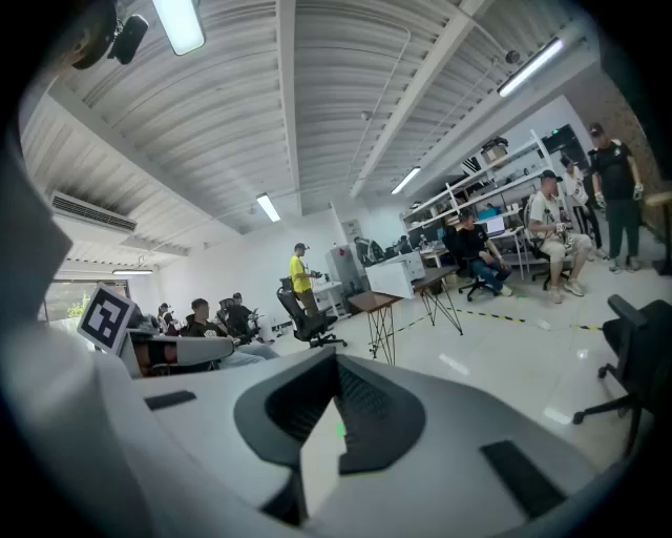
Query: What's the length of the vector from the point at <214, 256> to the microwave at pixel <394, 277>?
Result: Roughly 4.61 metres
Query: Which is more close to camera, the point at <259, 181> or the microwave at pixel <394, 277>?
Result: The microwave at pixel <394, 277>
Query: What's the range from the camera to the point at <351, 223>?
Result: Roughly 4.22 metres
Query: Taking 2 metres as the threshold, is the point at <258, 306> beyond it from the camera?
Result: Yes
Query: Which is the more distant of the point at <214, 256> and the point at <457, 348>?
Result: The point at <214, 256>
